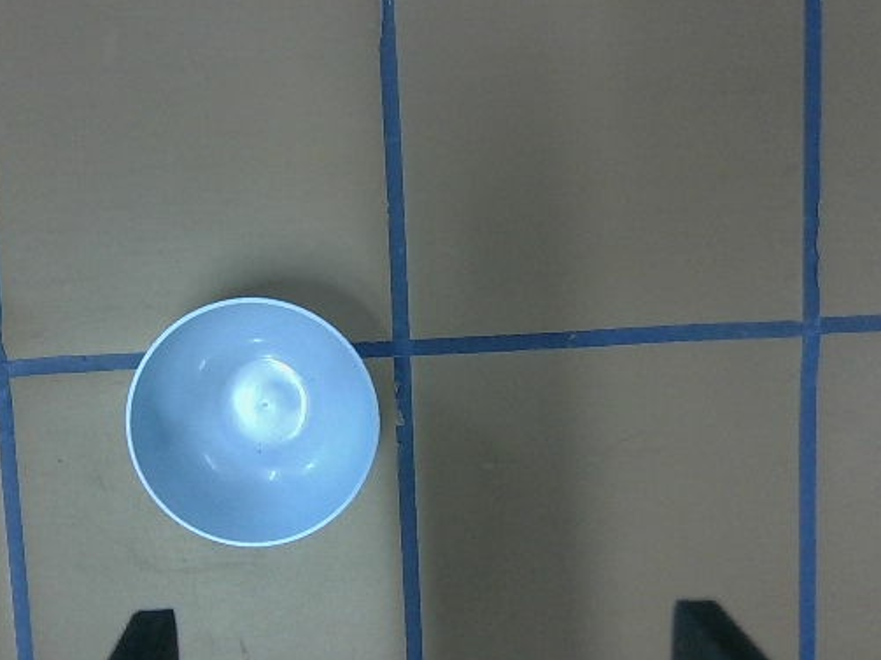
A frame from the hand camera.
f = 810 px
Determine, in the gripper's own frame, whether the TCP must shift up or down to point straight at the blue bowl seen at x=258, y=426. Down.
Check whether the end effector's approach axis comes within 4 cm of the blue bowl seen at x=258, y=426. No.
